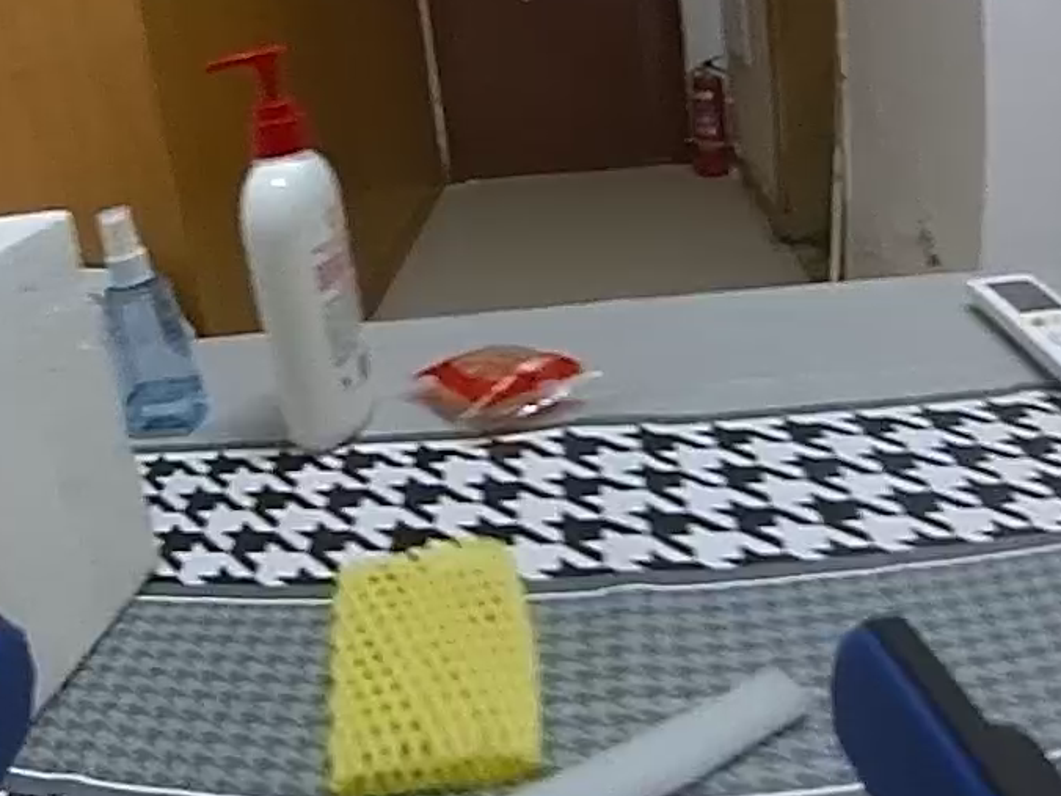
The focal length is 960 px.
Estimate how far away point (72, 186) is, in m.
1.576
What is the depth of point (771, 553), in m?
0.353
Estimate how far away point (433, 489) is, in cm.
44.0
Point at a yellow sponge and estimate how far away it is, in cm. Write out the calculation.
Location: (432, 631)
Edges: (331, 678), (534, 657)
Span in the image = sqrt((534 - 331)**2 + (678 - 657)**2) = 204 px
Real span ~ 6.8 cm
Depth = focal length * real span / span in the image = 960 * 6.8 / 204 = 32.0 cm
